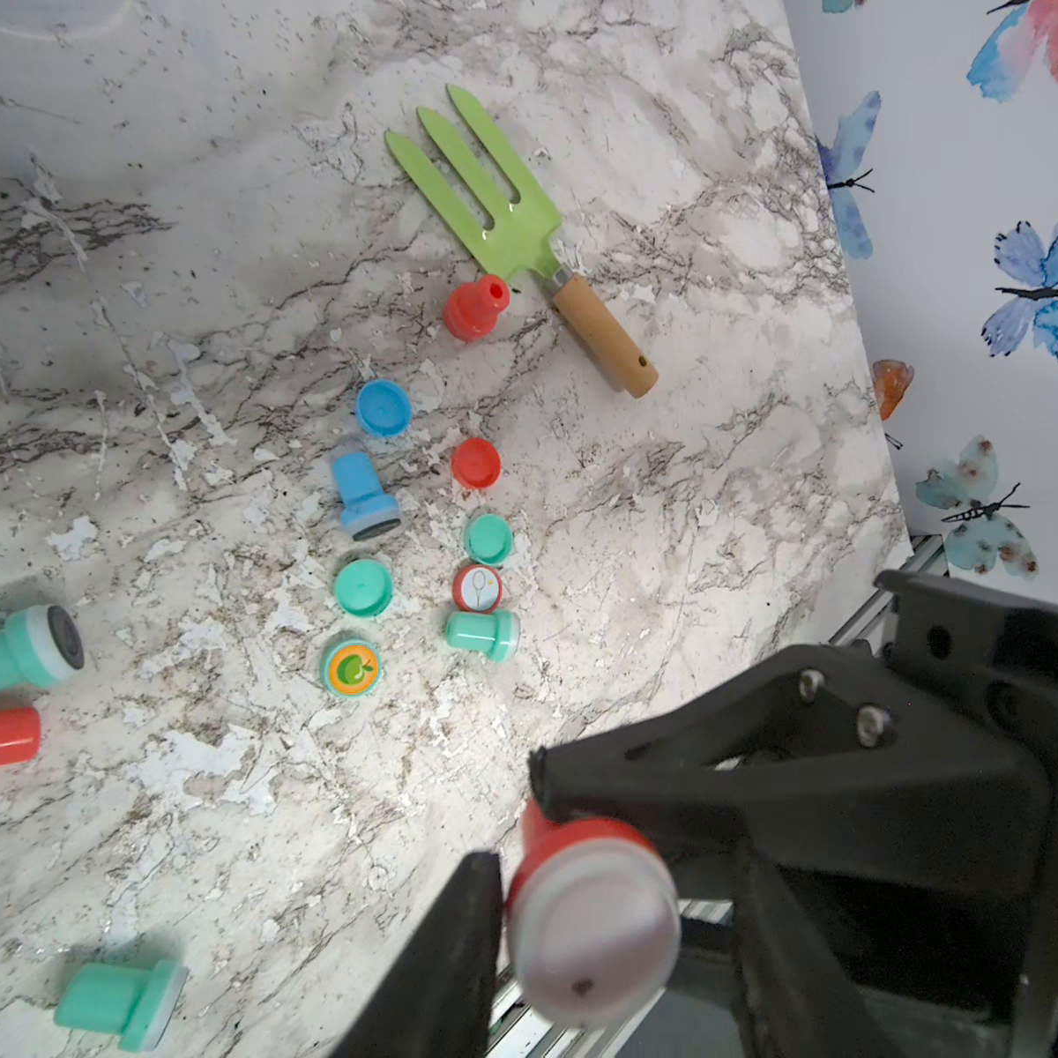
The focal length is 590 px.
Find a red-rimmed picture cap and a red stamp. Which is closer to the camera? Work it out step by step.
Red-rimmed picture cap: pixel (475, 586), depth ≈ 32.2 cm
Red stamp: pixel (584, 903), depth ≈ 8.3 cm
Comparison: 8.3 < 32.2
Closer: red stamp
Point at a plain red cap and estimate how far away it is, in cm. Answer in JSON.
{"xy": [475, 464], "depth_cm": 32.8}
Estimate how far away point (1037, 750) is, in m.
0.09
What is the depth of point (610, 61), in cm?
41.3
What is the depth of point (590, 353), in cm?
38.9
